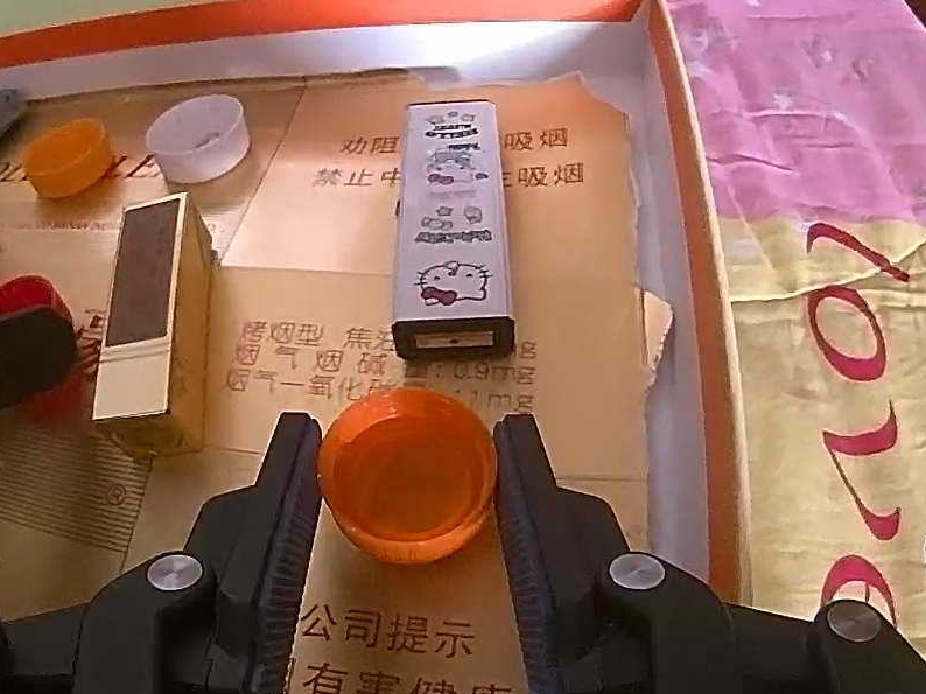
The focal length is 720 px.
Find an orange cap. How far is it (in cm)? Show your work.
Position in the image: (409, 488)
Opposite edges: (407, 387), (407, 565)
Apparent span = 565 − 387 = 178 px
Physical span ≈ 3.0 cm
Distance = focal length × physical span ÷ apparent span = 720 × 3.0 ÷ 178 = 12.1 cm
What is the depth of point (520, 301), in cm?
15.8
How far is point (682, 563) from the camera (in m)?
0.11
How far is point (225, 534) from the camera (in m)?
0.09
